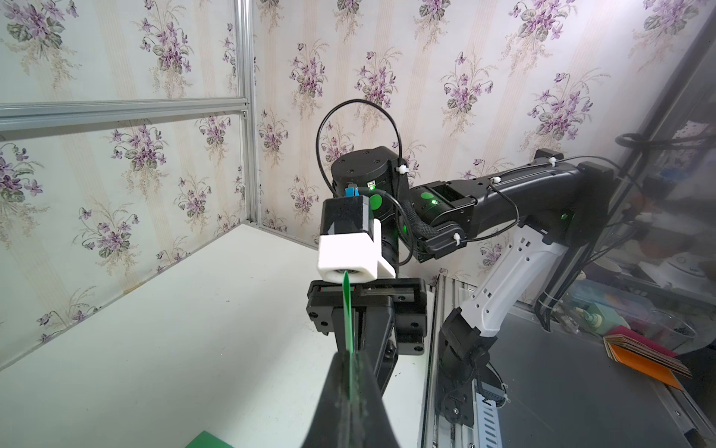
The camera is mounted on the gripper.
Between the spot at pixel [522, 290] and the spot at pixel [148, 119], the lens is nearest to the spot at pixel [522, 290].
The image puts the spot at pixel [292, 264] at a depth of 773 millimeters.
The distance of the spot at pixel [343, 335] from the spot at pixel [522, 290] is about 389 millimeters.
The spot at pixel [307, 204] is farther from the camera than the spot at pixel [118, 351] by 442 millimeters.
